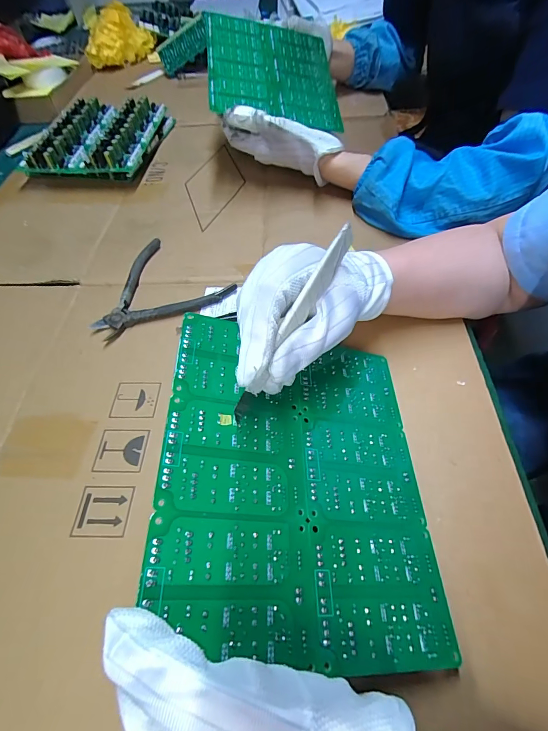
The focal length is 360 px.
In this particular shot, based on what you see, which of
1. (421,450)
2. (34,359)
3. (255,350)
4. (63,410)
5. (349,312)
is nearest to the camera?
(255,350)

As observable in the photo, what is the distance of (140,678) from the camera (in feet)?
0.450

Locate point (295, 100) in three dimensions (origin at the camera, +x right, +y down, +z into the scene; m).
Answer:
(0.028, -0.351, 0.471)

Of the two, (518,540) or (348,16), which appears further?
(348,16)

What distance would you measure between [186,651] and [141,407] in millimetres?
202

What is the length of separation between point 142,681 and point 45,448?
215 mm

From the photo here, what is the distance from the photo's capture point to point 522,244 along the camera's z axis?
1.005 feet

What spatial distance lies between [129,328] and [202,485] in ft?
0.718

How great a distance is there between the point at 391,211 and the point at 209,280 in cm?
22.1

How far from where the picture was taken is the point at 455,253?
1.044 feet

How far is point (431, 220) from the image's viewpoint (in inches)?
16.58

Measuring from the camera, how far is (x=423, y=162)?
1.392ft

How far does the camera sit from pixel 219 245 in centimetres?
42.8

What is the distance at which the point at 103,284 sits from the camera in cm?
40.6

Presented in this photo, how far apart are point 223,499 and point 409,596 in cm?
12.2

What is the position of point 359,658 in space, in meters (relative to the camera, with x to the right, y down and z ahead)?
(0.043, 0.147, 0.179)

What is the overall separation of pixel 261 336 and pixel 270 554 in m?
0.118

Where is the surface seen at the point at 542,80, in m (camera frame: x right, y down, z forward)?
(0.282, -0.298, 0.372)

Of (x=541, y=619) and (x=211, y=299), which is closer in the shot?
(x=541, y=619)

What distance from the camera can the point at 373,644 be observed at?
0.606 feet

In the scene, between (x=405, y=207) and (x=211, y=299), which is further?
(x=405, y=207)

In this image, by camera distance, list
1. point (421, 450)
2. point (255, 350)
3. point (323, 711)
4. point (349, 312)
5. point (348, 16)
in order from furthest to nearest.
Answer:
point (348, 16), point (421, 450), point (349, 312), point (255, 350), point (323, 711)

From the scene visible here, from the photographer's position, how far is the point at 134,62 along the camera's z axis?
79.8cm
